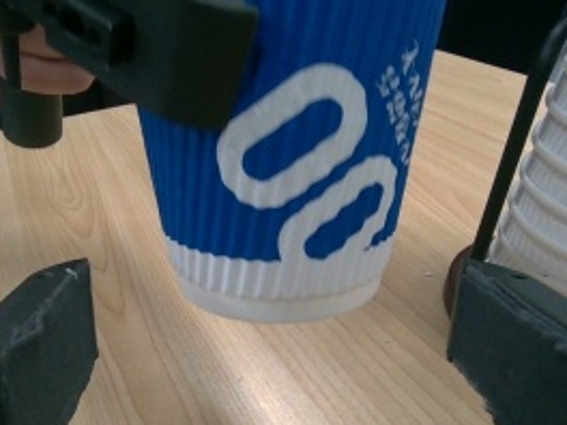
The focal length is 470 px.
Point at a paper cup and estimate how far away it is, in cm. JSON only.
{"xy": [280, 187], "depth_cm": 8.9}
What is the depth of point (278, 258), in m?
0.097
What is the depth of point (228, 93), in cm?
7.7
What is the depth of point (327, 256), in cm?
9.8
